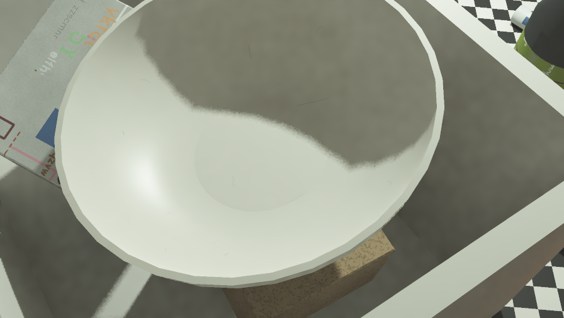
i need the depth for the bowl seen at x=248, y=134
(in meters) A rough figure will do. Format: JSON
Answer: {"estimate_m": 0.30}
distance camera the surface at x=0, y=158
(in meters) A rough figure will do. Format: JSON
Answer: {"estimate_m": 0.42}
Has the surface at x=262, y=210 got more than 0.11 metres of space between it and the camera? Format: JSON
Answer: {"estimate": true}
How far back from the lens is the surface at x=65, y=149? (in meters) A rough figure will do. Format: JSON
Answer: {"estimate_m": 0.25}
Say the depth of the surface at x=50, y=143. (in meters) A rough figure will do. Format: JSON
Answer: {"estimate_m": 0.30}
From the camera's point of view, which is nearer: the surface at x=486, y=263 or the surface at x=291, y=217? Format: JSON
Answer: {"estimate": "surface at x=486, y=263"}
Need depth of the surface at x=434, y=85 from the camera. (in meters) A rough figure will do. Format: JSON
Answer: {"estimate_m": 0.24}
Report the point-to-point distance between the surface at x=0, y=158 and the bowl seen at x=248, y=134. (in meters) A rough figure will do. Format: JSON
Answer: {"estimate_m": 0.23}
